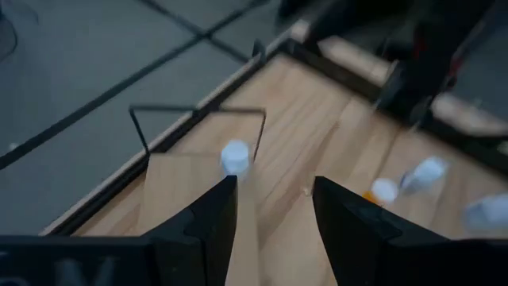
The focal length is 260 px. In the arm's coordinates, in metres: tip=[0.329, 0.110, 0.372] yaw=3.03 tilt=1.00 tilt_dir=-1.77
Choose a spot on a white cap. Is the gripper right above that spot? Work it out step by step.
White cap: pixel (235, 151)
Going straight down, the gripper lands: below the picture
Offset right in the picture ≈ -0.013 m
Offset up in the picture ≈ 0.186 m
Picture right, in the arm's axes = (cos(yaw), sin(yaw)) = (cos(3.03), sin(3.03)) = (-0.994, 0.111)
Picture up, in the arm's axes = (-sin(yaw), cos(yaw)) = (-0.111, -0.994)
Move = offset right × picture right + offset up × picture up = -0.013 × (-0.994, 0.111) + 0.186 × (-0.111, -0.994) = (-0.008, -0.186) m
Target = tip + move = (0.329, 0.110) + (-0.008, -0.186) = (0.321, -0.076) m
Length of the move = √((-0.008)² + (-0.186)²) = 0.186 m
Lined up (within 0.02 m)? 0.186 ≥ 0.02, so no
